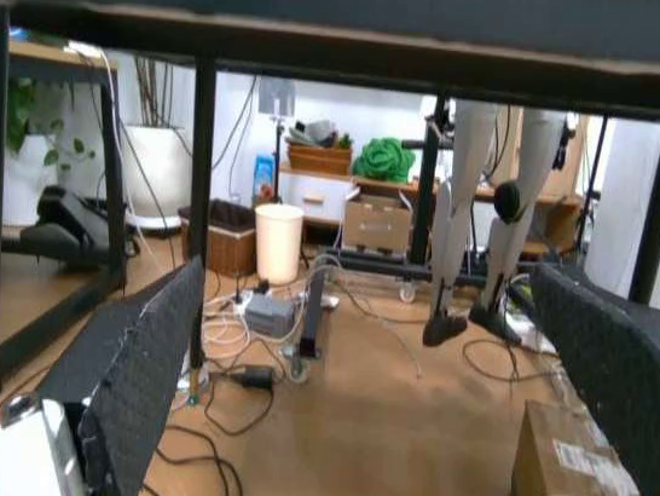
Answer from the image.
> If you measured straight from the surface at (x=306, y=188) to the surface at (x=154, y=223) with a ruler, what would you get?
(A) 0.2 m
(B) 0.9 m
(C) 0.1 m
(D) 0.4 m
(B)
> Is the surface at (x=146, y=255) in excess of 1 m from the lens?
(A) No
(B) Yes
(B)
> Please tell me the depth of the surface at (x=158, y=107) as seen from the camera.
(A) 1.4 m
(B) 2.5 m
(B)
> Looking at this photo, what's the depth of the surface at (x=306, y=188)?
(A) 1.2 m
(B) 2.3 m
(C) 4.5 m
(B)
